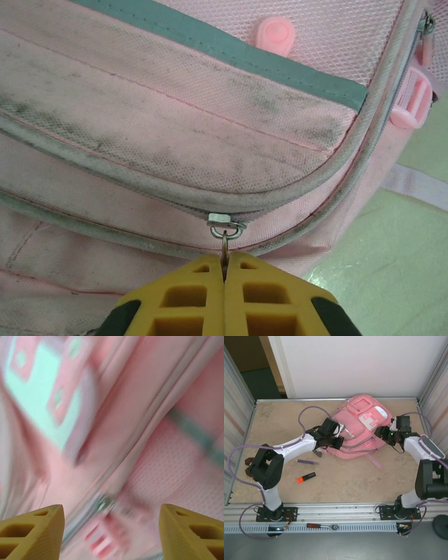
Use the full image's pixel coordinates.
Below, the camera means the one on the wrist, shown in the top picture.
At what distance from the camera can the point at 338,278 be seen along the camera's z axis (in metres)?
0.20

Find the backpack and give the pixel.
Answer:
[175,105]

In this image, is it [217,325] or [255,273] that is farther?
[255,273]

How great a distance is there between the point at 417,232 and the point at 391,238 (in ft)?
0.09

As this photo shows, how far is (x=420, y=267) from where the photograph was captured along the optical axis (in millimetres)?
222

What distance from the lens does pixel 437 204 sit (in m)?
0.23

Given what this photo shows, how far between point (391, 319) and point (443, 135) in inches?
6.64

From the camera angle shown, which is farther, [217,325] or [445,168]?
[445,168]

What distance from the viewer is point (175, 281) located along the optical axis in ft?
0.24

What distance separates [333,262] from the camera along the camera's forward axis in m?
0.20

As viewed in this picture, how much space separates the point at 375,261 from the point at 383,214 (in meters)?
0.04

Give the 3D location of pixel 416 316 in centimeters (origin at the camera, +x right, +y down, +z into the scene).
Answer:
(15.4, 11.7, 21.5)

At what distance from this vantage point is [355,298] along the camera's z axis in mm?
204

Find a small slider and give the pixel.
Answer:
(226, 225)

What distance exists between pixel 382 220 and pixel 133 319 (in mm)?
221

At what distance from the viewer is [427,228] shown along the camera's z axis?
0.754ft

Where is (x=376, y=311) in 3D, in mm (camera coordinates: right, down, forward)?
(118, 109, 206)

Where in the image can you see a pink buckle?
(409, 98)

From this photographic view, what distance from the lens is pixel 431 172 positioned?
0.24 metres

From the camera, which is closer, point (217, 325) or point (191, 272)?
point (217, 325)
